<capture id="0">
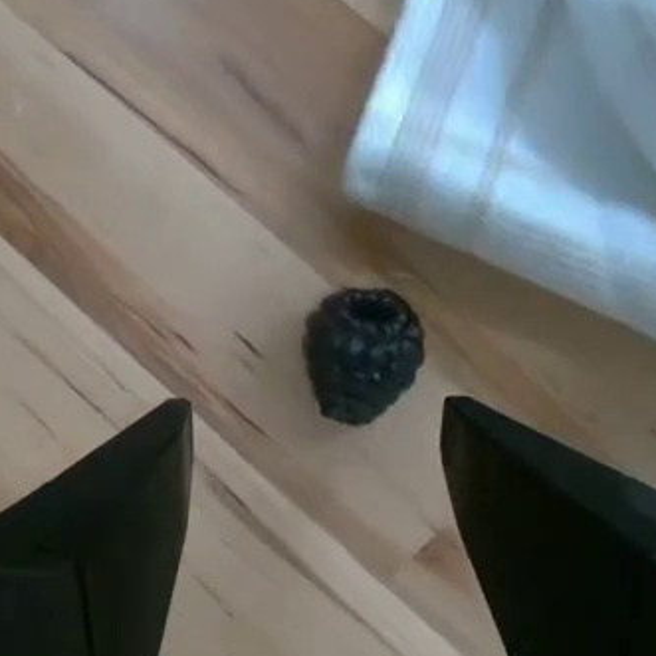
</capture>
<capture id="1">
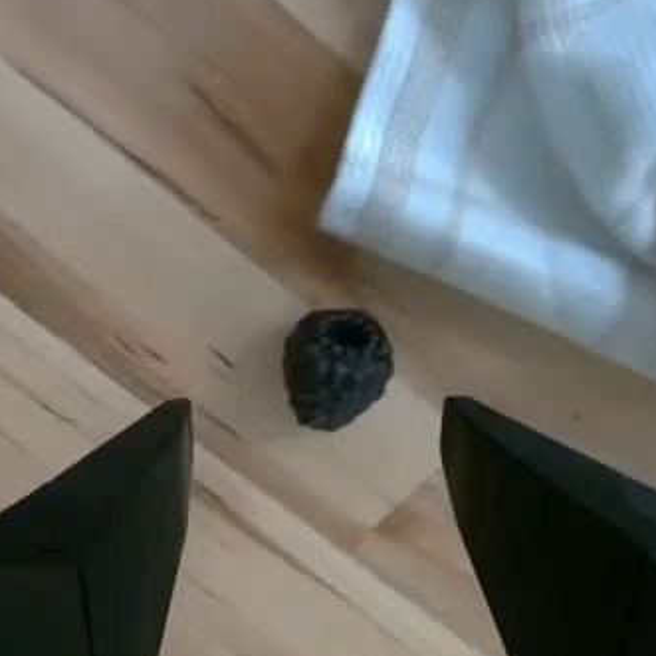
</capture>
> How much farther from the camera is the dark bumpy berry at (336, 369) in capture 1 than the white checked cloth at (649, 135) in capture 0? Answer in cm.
2.5 cm
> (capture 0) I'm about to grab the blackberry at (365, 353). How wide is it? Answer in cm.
2.1 cm
